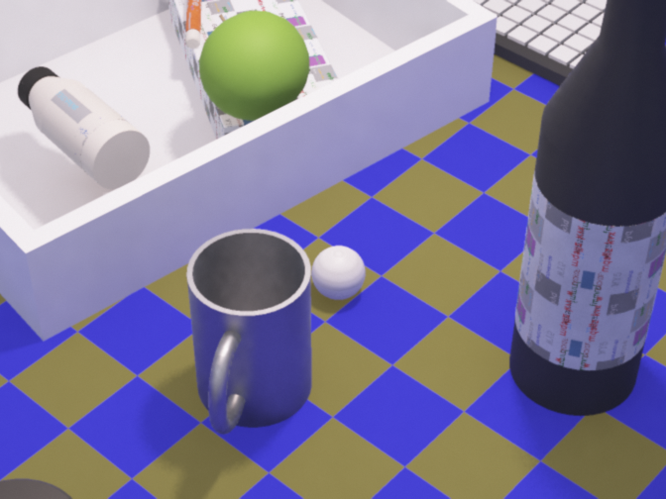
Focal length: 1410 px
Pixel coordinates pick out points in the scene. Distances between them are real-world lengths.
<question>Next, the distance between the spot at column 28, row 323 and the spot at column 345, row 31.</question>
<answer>~372 mm</answer>
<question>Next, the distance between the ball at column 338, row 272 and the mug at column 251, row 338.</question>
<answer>~120 mm</answer>
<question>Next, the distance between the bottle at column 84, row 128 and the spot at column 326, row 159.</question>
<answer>~165 mm</answer>
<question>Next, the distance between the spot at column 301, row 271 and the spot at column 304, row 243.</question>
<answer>~138 mm</answer>
